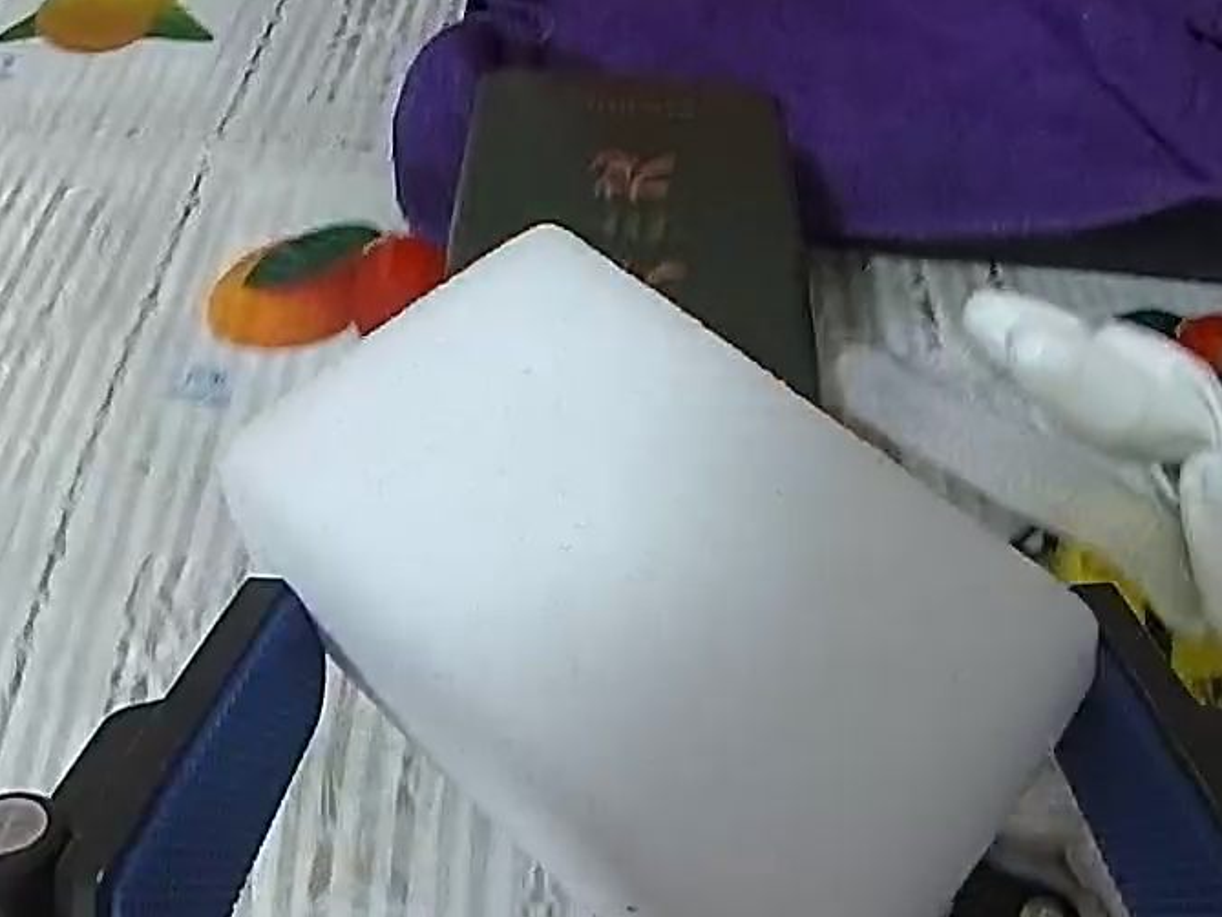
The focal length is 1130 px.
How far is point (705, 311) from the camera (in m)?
0.228
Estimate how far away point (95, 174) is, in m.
0.320
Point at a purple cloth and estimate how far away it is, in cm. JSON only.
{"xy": [987, 57], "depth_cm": 40.9}
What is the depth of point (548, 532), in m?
0.093
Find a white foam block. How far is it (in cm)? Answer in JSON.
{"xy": [733, 676], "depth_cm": 8.9}
